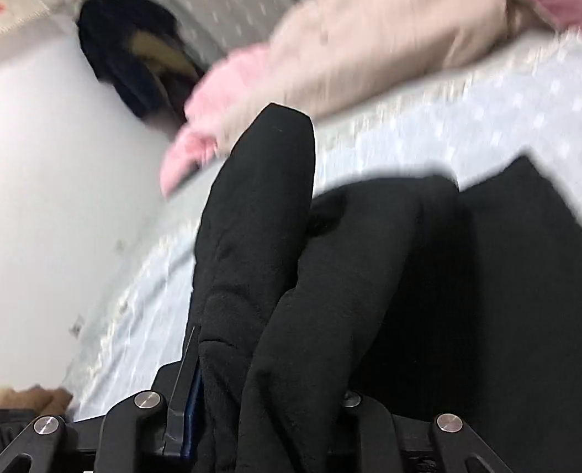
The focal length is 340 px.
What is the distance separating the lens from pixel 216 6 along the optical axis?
180.8 centimetres

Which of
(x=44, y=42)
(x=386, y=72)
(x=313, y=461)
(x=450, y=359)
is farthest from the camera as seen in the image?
(x=44, y=42)

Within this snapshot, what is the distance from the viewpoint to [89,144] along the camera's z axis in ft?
5.39

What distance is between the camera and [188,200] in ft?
3.11

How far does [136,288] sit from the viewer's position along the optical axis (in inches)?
30.21

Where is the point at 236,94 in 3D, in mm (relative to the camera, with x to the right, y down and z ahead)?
(-190, -520, 1167)

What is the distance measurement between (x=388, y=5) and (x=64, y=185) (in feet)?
5.35

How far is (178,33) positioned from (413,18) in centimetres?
195.6

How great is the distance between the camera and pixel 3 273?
106.7 centimetres

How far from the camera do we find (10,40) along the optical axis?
124.9 cm

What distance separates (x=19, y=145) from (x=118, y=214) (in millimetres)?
688

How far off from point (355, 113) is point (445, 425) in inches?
26.98

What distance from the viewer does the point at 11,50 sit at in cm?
125.8

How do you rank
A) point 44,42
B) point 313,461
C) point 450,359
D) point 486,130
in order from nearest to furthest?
point 313,461 → point 450,359 → point 486,130 → point 44,42

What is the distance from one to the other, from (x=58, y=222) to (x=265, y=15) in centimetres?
171.9

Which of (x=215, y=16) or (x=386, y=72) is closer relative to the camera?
(x=386, y=72)

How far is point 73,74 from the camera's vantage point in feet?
5.40

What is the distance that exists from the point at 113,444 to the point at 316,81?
29.85 inches

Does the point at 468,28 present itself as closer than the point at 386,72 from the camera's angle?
Yes

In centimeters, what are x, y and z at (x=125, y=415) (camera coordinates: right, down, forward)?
(-3.8, 4.3, 6.6)

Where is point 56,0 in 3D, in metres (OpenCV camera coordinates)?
(-1.562, -1.688, 1.525)

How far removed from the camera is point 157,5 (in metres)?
1.77

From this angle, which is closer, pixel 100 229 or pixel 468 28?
pixel 468 28
